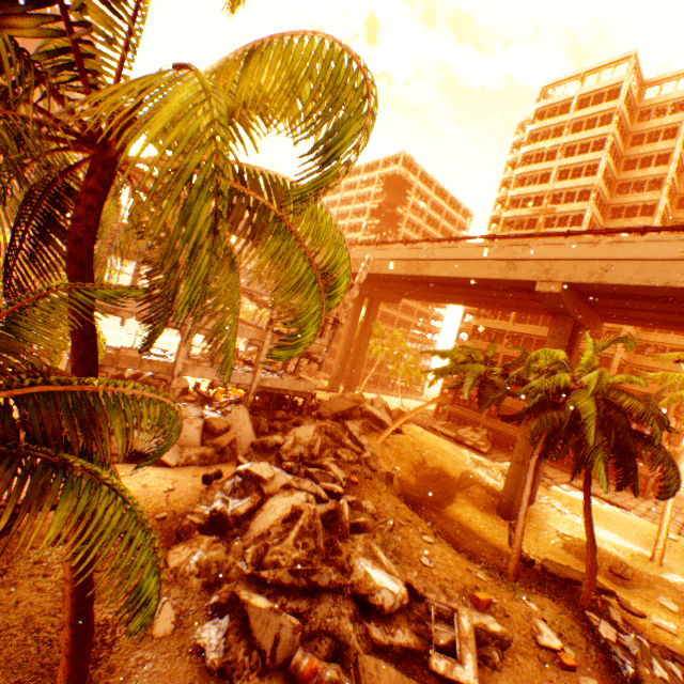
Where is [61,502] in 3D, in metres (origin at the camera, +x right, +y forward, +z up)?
(-1.80, 2.20, -1.03)

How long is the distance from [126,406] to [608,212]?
178 ft

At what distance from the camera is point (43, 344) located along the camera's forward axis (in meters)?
2.95

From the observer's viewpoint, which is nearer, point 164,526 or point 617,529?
point 164,526

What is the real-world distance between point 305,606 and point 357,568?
2.10 meters

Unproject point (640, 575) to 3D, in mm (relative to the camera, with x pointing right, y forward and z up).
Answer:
(18397, 21062, -14382)

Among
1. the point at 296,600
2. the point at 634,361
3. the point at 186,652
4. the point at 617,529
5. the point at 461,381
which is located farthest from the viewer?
the point at 634,361

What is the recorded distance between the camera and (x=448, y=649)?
9961 mm

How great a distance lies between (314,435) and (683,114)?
53118 mm

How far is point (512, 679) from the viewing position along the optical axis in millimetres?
9953

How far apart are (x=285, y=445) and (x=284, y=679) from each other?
12.8 m

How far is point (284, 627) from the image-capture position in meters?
8.13

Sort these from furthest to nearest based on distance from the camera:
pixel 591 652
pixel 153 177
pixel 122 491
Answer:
pixel 591 652, pixel 153 177, pixel 122 491

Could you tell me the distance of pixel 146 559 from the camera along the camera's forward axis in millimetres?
2609

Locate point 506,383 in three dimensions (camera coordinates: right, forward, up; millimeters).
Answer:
(9009, 18781, -2260)

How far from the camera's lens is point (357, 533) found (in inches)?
532

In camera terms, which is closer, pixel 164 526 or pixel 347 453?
pixel 164 526

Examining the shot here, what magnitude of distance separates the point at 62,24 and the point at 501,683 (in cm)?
5747

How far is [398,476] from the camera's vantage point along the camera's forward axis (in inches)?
973

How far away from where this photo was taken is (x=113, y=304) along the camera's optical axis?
11.1 ft

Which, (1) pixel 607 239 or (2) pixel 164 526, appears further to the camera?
(1) pixel 607 239

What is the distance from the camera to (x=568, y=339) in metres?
28.0

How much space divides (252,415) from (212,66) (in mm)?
21987
